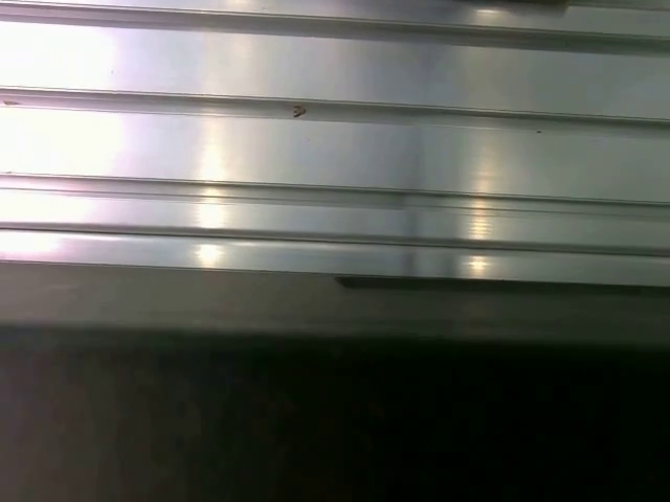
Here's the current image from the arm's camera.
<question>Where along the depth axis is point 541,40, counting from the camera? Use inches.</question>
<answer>7.7in.</answer>
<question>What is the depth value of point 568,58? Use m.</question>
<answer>0.196m.</answer>
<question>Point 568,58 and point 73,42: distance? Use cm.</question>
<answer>23.3cm.</answer>
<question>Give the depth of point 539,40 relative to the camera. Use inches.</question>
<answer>7.7in.</answer>
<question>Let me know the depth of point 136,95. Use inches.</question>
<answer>7.6in.</answer>
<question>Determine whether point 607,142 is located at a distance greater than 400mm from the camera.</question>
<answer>No.</answer>
